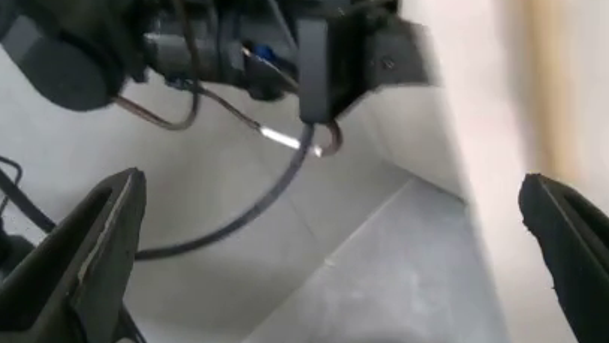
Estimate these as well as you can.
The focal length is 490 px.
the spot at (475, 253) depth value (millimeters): 894
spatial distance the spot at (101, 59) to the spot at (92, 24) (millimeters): 19
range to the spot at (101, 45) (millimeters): 283
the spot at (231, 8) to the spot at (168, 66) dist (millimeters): 59
